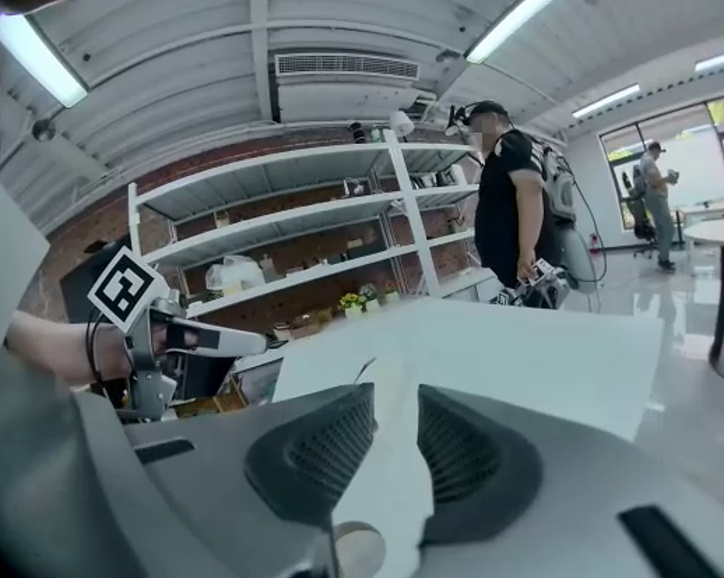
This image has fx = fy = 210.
(1) I'd like the distance from the camera to point (424, 260). Answer in centimeters. Roughly is fine. Reply in plain English.
Solution: 155 cm from the camera.
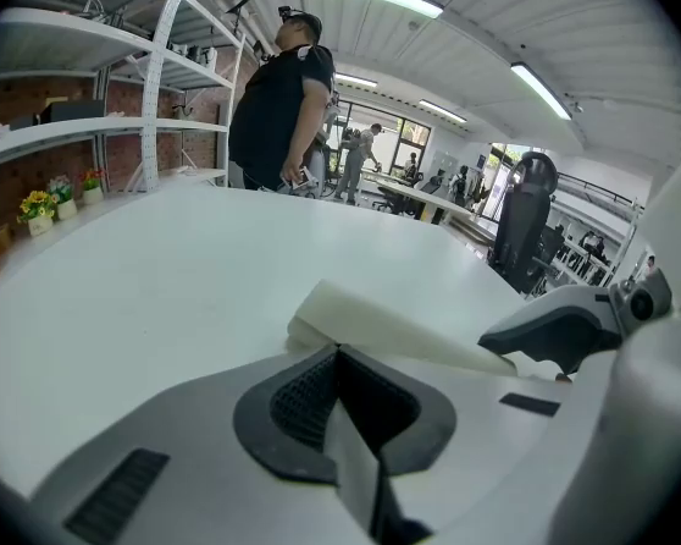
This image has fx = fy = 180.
(2) I'd like the distance from the camera to point (435, 288). Answer in centimeters. Roughly is fine. Reply in plain English.
Solution: 24 cm from the camera.
